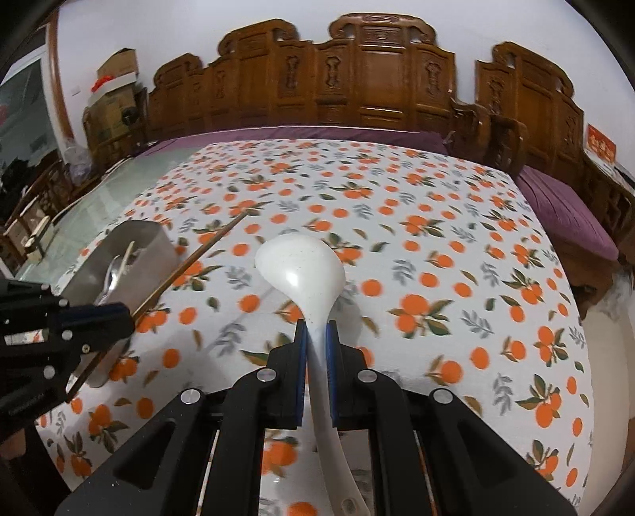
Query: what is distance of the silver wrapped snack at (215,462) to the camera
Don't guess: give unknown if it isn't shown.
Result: unknown
